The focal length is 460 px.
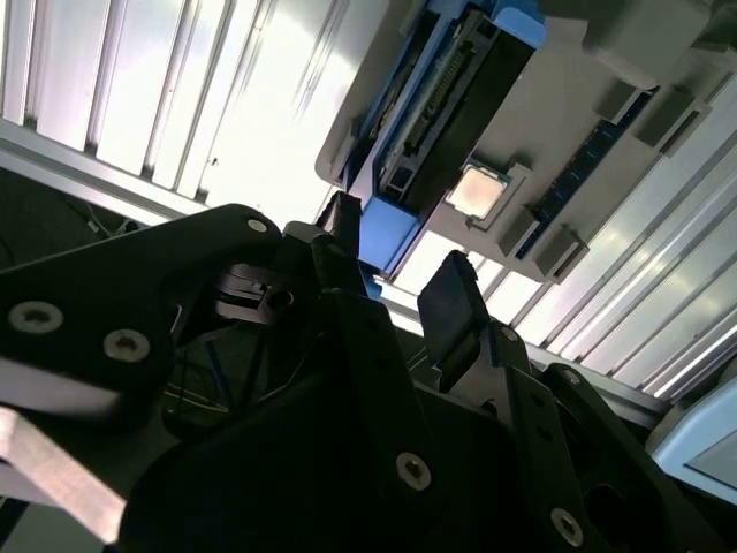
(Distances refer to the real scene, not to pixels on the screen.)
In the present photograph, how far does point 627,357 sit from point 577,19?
0.34 m

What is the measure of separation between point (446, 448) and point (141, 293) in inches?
2.34

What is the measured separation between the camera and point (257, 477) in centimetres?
6.4

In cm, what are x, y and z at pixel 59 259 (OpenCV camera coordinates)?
(-5.1, -0.2, 7.5)

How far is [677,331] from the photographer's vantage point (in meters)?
0.40

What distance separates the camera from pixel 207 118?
1.006ft

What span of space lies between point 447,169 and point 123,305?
12.2 centimetres

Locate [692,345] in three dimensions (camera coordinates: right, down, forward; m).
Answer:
(0.298, 0.066, 0.412)

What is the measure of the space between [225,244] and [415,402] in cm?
5.2

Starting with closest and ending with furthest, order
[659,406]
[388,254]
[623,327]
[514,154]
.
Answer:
[388,254] < [514,154] < [623,327] < [659,406]

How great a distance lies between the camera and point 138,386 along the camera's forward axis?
63mm

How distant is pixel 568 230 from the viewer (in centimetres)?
33.6

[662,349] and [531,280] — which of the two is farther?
[662,349]

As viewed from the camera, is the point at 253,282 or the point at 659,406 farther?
the point at 659,406

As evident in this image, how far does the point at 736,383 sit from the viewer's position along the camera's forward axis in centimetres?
38.5

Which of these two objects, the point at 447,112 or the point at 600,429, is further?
the point at 447,112

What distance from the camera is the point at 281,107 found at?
0.993 ft

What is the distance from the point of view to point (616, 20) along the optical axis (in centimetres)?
15.0

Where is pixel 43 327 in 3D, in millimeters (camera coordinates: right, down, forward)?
(-45, 8, 63)

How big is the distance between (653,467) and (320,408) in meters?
0.08

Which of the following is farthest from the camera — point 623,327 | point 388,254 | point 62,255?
point 623,327

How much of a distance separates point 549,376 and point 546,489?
0.05 metres

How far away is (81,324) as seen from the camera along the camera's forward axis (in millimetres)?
67
